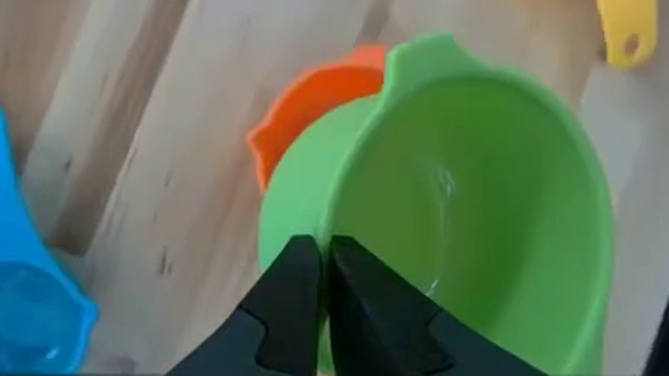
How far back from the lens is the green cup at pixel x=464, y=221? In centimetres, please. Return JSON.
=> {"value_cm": 15.9}
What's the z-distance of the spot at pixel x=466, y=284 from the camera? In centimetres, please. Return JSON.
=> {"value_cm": 16.0}
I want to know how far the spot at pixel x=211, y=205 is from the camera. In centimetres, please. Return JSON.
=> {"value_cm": 28.9}
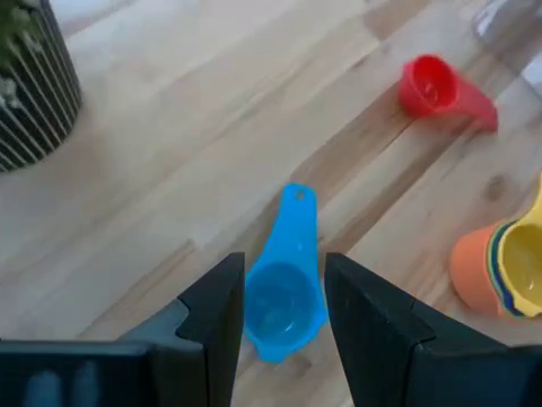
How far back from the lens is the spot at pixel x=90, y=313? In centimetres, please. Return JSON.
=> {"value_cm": 27.1}
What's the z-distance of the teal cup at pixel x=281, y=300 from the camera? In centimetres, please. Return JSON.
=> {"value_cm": 29.5}
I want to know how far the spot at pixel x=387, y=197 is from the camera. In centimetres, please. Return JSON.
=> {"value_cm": 35.8}
